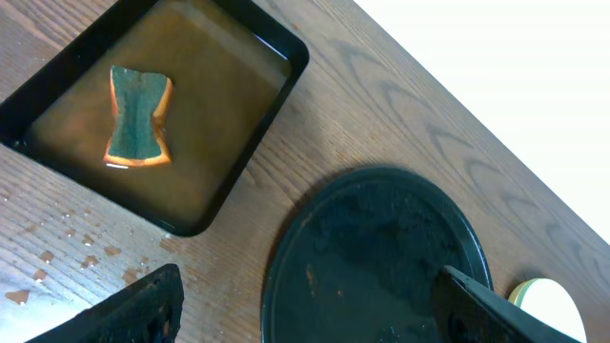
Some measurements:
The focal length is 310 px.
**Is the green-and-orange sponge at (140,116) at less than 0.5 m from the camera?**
yes

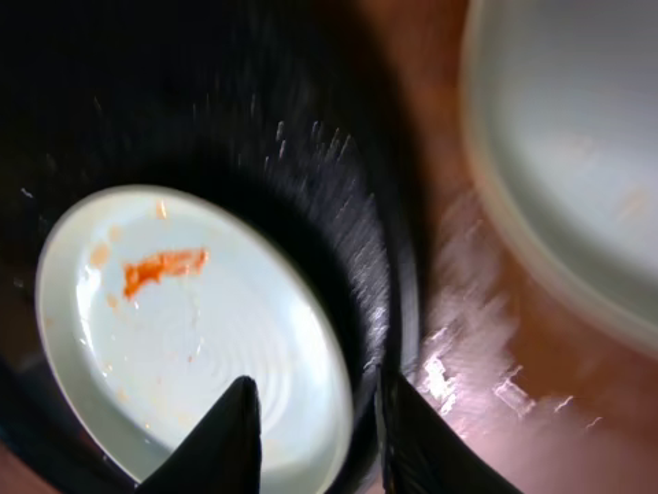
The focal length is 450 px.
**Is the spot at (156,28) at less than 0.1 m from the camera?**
no

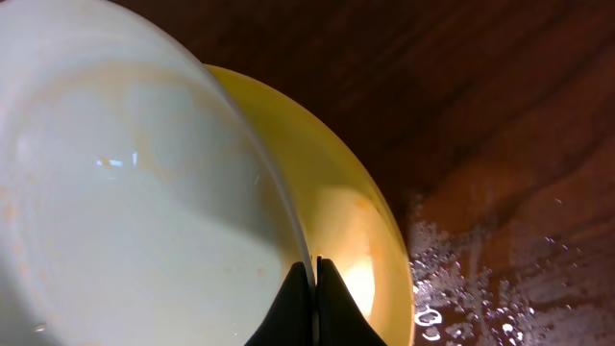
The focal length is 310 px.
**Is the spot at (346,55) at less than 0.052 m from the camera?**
no

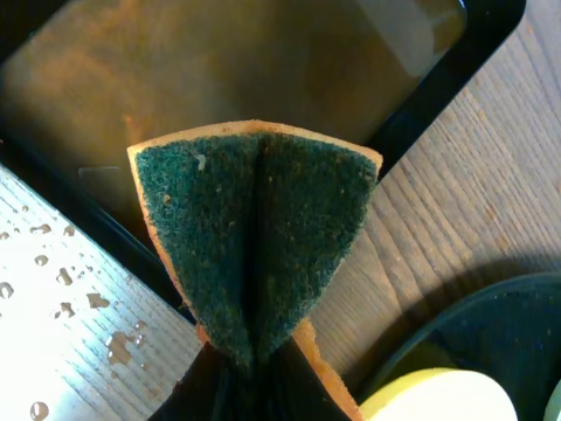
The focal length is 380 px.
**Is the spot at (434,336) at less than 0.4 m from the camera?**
yes

